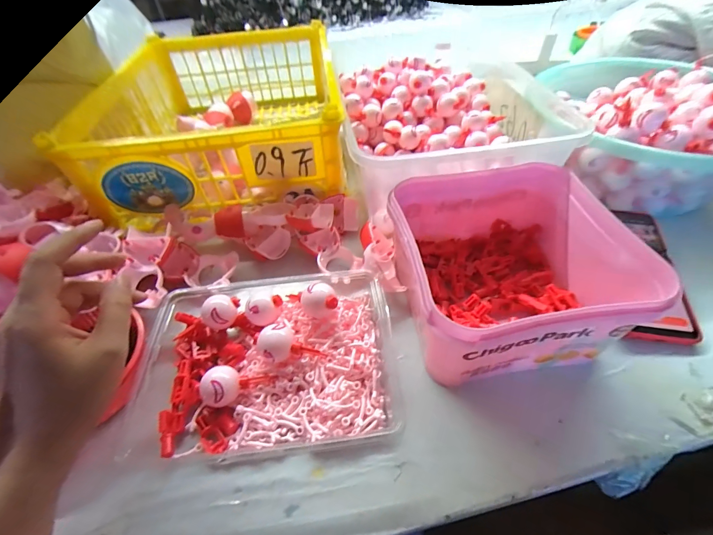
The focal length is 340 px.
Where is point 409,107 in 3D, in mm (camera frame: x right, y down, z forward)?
(89, -268, 565)

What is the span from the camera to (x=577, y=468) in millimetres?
271

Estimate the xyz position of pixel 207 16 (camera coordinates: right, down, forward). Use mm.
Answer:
(-492, -830, 1114)

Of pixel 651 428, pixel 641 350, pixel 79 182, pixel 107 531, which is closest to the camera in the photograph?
pixel 107 531

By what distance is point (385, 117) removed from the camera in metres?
0.554

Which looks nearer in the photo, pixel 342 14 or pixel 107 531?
pixel 107 531

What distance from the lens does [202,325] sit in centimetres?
34.4

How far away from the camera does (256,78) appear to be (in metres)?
0.734

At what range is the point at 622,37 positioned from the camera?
24.88 inches

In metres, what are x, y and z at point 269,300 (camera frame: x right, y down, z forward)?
(-0.088, 0.033, 0.341)

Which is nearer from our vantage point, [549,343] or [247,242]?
[549,343]

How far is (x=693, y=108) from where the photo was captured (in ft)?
1.299

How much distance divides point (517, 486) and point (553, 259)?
0.232 metres

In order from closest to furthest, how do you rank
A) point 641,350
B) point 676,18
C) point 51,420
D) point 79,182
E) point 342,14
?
point 51,420 → point 641,350 → point 79,182 → point 676,18 → point 342,14

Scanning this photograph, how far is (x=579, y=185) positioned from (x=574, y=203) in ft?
0.059

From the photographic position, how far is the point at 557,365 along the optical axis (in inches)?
12.49

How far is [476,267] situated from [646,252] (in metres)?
0.149

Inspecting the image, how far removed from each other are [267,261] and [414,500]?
295 millimetres

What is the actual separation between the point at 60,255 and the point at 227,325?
152 millimetres

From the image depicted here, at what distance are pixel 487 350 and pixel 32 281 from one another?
316mm

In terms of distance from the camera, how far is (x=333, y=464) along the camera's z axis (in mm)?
279

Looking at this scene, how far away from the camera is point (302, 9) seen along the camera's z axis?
44.71 inches

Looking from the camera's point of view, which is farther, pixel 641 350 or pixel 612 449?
pixel 641 350
